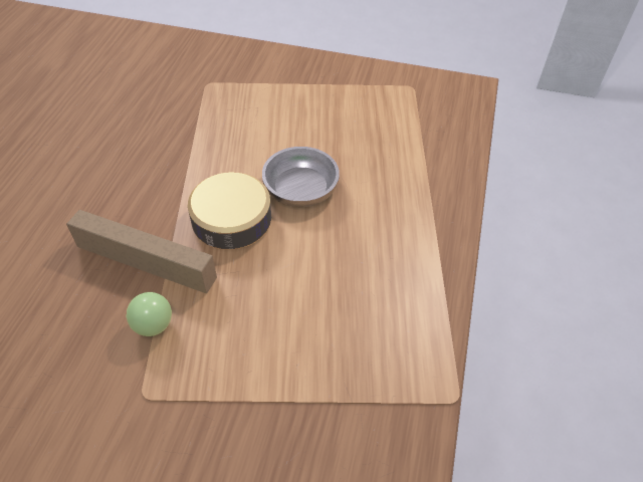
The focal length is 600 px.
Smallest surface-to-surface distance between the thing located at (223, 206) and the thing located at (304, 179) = 0.4 cm
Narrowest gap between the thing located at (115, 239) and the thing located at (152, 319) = 3.0 cm
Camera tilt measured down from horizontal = 51 degrees
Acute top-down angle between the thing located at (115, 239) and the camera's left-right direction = 22 degrees
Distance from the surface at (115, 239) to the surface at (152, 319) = 9.9 cm
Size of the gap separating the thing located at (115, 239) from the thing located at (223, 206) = 3.0 cm
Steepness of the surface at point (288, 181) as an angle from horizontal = 0 degrees
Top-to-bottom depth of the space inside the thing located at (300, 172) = 1.9 cm
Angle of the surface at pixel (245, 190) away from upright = 90 degrees
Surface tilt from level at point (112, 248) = 90 degrees
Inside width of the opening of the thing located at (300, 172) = 7.8 cm
